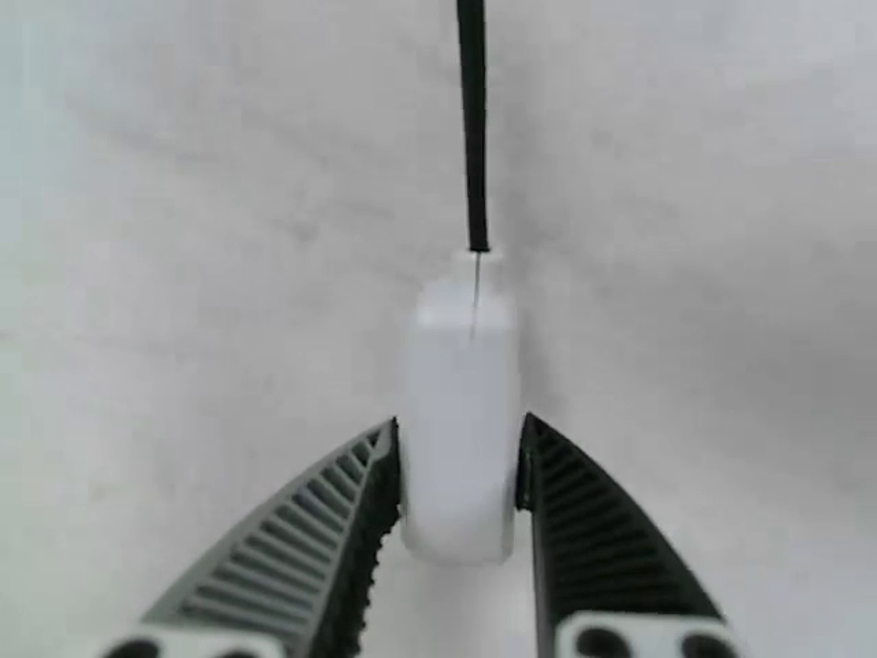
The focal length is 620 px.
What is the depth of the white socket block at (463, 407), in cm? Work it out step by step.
True size ≈ 2.1 cm
Edges: (403, 407), (520, 407)
Size in pixels = 520 − 403 = 117 px
Distance from the camera = focal length × true size ÷ size in pixels = 620 × 2.1 ÷ 117 = 11.1 cm
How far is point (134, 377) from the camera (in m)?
0.169
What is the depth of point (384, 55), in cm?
13.6
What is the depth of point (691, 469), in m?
0.142
